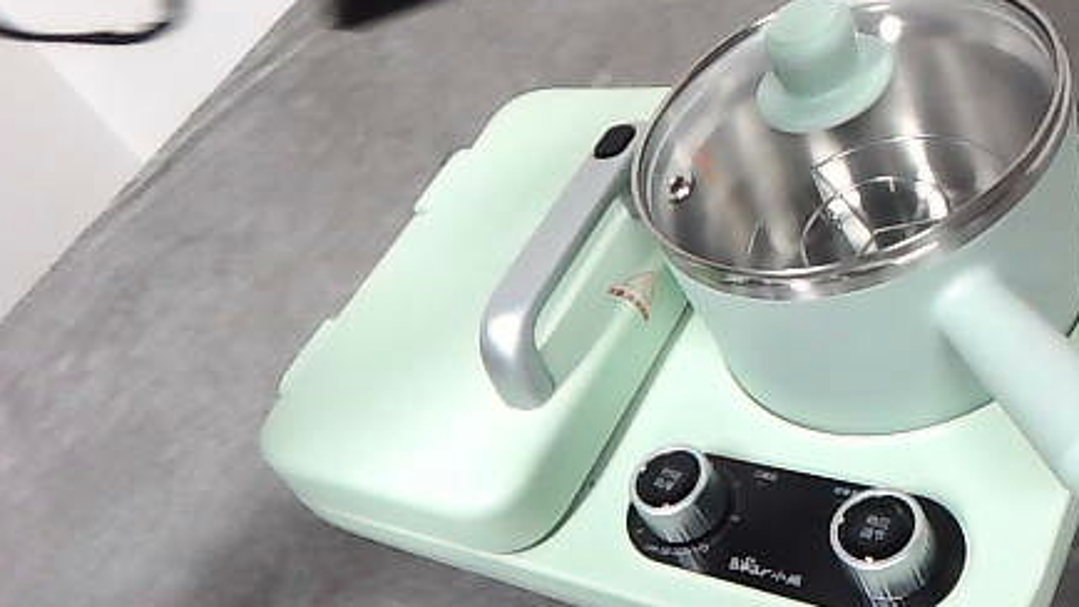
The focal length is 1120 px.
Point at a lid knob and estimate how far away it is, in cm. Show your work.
Pixel: (831, 73)
Opposite edges: (769, 120), (854, 26)
Apparent size = √((854 − 769)² + (120 − 26)²) = 127 px
True size ≈ 4.1 cm
Distance = focal length × true size / apparent size = 1120 × 4.1 / 127 = 36.2 cm
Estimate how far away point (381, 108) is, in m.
0.856
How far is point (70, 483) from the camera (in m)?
0.701
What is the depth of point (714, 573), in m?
0.413
